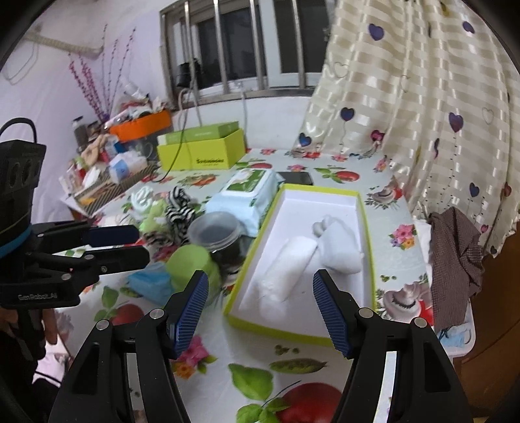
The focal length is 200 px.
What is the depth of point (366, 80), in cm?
36.6
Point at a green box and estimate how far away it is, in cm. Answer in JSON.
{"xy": [221, 153], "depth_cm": 54.5}
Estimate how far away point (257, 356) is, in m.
0.172
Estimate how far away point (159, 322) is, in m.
0.068
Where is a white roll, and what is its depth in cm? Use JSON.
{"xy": [284, 273], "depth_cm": 22.5}
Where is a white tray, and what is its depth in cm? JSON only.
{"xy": [295, 319], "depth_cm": 20.0}
